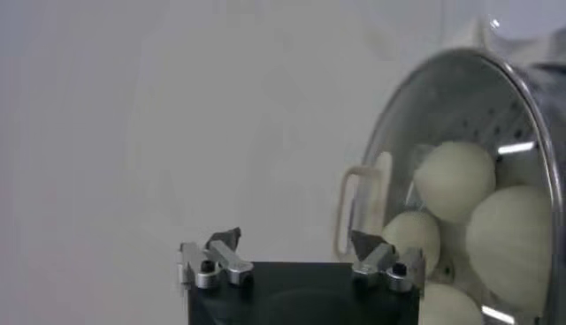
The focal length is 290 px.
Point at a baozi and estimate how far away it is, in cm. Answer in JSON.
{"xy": [456, 178], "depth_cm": 24.9}
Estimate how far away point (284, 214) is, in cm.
62.3
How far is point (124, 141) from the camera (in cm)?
60.2
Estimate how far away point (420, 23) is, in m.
0.68
